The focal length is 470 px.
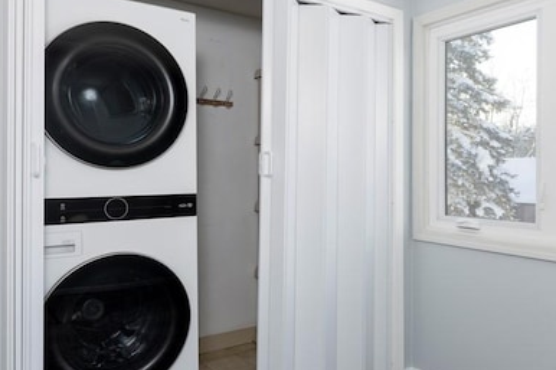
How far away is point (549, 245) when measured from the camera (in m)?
2.05

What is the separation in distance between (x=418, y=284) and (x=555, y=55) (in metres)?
1.41

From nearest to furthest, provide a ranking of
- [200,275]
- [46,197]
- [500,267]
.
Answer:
[46,197] → [500,267] → [200,275]

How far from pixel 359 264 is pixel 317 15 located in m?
1.32

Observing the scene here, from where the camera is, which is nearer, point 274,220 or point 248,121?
point 274,220

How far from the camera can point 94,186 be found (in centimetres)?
200

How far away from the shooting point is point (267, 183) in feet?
7.60

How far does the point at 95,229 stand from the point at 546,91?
2.08 meters

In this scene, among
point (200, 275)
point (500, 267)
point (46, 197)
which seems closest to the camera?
point (46, 197)

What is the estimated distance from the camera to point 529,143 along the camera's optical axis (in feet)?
7.27

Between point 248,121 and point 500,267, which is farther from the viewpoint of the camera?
point 248,121

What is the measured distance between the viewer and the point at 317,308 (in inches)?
94.6

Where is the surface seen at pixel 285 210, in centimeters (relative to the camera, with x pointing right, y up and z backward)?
(4, -12, -227)

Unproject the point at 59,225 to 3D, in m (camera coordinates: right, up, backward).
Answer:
(-0.85, -0.16, -1.94)

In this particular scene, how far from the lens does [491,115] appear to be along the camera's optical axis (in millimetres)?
2409

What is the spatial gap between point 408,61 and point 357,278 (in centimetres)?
129

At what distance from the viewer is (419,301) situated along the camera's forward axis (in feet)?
8.90

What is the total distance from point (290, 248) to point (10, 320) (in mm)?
1154

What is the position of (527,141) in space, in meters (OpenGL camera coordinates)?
(1.22, 0.21, -2.22)

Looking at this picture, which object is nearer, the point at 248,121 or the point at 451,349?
the point at 451,349

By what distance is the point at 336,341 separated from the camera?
98.3 inches

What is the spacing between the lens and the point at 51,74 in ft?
6.16

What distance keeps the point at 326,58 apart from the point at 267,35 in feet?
1.07
